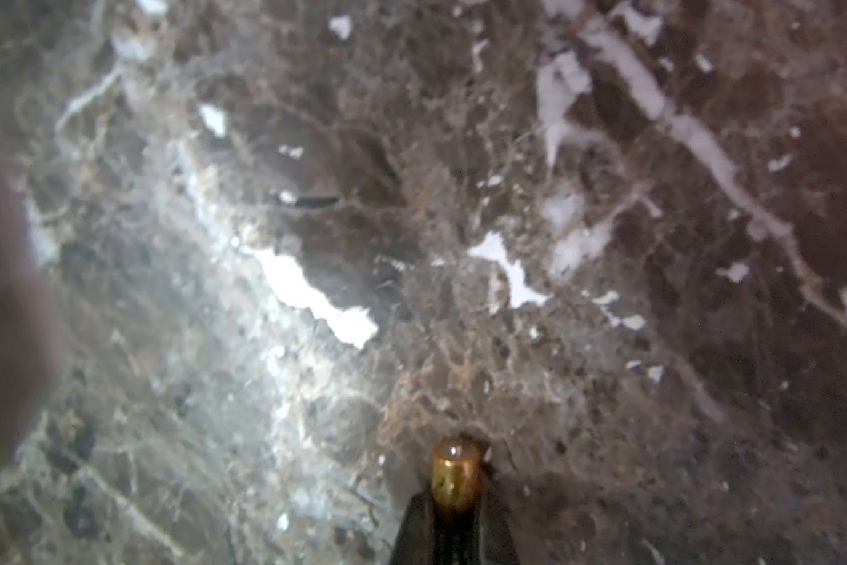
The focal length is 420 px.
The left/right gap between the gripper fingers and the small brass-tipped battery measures 0.3 cm right.
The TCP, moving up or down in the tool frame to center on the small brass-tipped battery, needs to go 1.2 cm up.
